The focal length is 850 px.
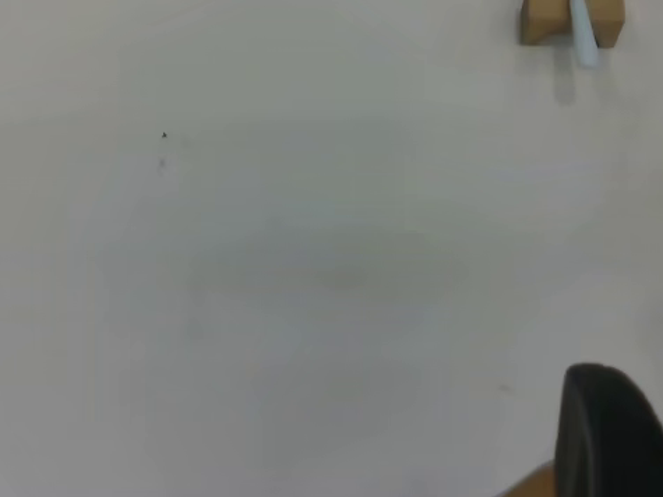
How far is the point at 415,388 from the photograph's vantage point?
0.480 m

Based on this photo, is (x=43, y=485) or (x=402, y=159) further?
(x=402, y=159)

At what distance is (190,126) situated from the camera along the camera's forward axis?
0.560 metres

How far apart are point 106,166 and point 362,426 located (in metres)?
0.233

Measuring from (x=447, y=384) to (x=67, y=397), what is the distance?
0.701 feet

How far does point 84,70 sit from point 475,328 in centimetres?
31.4

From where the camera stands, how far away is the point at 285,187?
53.8 centimetres

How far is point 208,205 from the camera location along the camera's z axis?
535 millimetres

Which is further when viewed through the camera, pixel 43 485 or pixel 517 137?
pixel 517 137

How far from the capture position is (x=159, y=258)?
522mm

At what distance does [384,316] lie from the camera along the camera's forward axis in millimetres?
499

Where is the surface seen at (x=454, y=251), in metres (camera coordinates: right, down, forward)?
(0.074, 0.002, 0.514)

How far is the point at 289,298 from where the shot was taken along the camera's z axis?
50.7 cm

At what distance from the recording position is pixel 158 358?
1.625 feet

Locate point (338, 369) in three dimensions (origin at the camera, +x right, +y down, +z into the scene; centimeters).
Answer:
(0.4, 6.9, 48.7)

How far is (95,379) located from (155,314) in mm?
49

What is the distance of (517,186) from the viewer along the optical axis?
1.740 ft

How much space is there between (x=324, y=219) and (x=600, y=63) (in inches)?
8.45

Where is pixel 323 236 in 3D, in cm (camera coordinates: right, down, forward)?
(-0.5, -0.7, 52.3)

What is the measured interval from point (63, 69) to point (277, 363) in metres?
0.258
